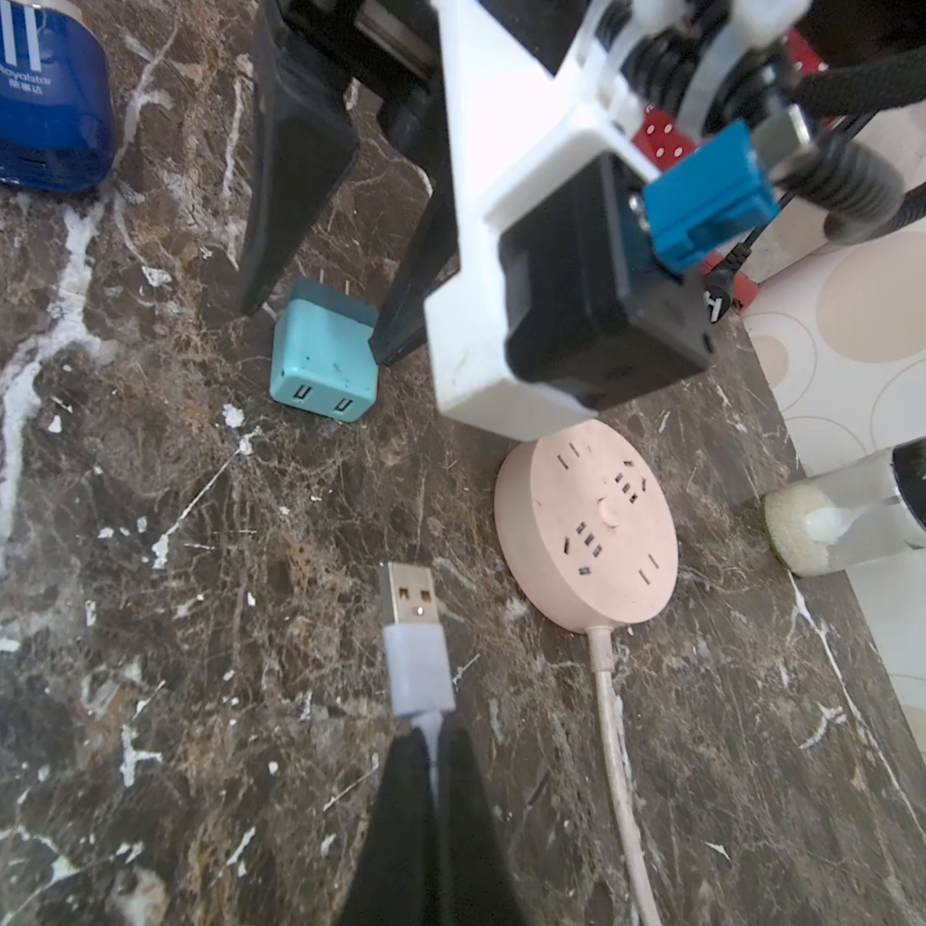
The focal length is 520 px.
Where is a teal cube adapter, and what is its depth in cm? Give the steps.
Position in the image: (326, 372)
Edge pixels: (311, 411), (345, 296)
Size in pixels = sqrt((345 - 311)**2 + (411 - 296)**2) = 120 px
True size ~ 4.8 cm
Distance from the camera = focal length * true size / size in pixels = 520 * 4.8 / 120 = 20.8 cm
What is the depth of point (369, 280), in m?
0.274
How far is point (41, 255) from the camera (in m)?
0.193
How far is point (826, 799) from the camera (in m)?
0.313
